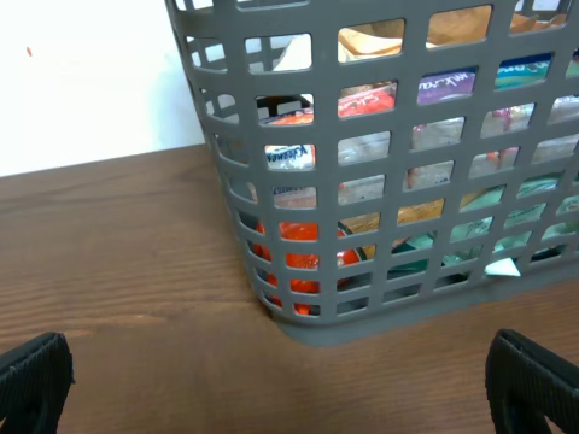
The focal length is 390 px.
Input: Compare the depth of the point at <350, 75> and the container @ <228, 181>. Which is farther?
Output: The container @ <228, 181> lies farther out.
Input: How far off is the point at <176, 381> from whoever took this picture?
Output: It's roughly 270 mm from the lens.
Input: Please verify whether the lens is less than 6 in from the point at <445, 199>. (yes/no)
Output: no
